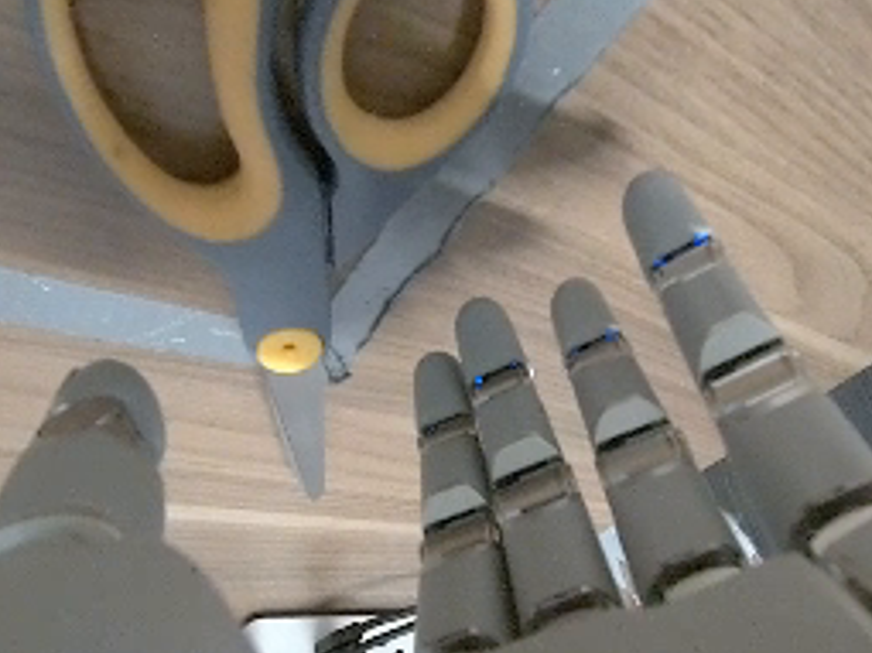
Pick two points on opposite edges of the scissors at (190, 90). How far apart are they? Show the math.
Physical size ≈ 7.2 cm
Opposite edges: (31, 18), (410, 191)
Size in the image = sqrt((410 - 31)^2 + (191 - 18)^2) = 417 px
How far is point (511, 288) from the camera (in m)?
0.22
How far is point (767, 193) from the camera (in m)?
0.21
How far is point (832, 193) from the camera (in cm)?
21.3
